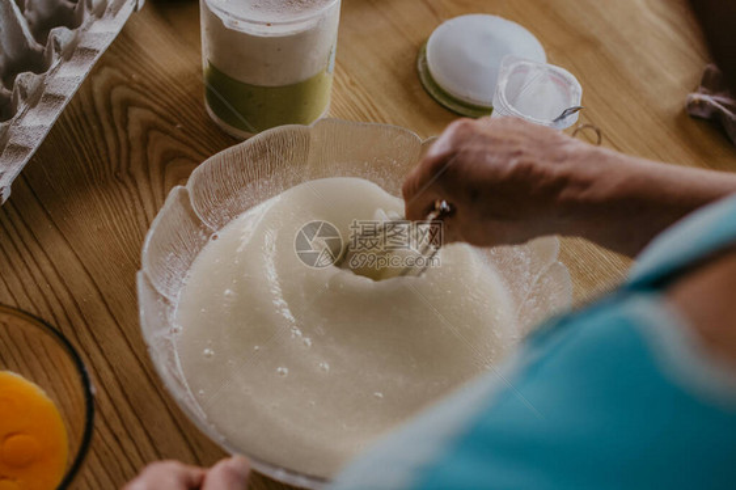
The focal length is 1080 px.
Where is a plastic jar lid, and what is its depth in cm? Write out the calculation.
Location: (472, 60)
Endpoints: (426, 88), (523, 28)
Apparent size = sqrt((523 - 426)**2 + (88 - 28)**2) = 114 px
Real size ~ 9.3 cm
Distance = focal length * real size / apparent size = 1080 * 9.3 / 114 = 88.1 cm
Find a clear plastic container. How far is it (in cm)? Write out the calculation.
Location: (536, 93)
Endpoints: (496, 83), (579, 105)
Apparent size = sqrt((579 - 496)**2 + (105 - 83)**2) = 86 px
Real size ~ 6.6 cm
Distance = focal length * real size / apparent size = 1080 * 6.6 / 86 = 82.9 cm
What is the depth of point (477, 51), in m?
0.873
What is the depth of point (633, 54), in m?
0.951
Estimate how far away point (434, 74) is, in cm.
88.0
